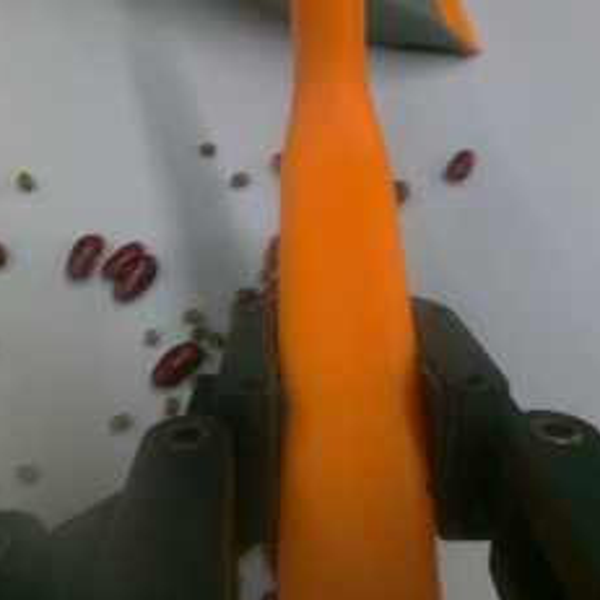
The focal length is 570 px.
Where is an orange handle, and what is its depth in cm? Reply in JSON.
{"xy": [357, 538], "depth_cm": 7.2}
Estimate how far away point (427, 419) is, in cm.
8.1
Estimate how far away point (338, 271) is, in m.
0.09
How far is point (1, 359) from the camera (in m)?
0.15
